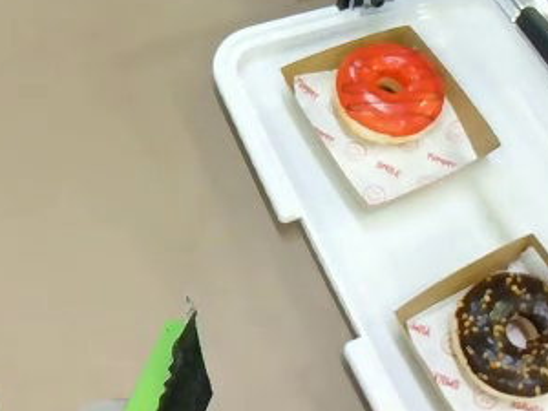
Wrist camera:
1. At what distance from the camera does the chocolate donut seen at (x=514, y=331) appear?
about 42.7 centimeters
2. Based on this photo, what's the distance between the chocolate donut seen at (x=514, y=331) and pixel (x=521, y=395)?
about 4.5 centimeters
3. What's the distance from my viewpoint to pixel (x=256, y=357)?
about 45.0 centimeters
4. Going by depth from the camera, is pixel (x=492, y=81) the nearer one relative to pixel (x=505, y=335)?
no
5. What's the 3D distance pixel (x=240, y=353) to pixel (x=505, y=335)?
about 18.2 centimeters
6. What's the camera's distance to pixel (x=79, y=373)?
about 43.9 centimeters
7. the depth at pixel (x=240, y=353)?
about 45.1 centimeters
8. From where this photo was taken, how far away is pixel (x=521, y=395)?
about 40.7 centimeters
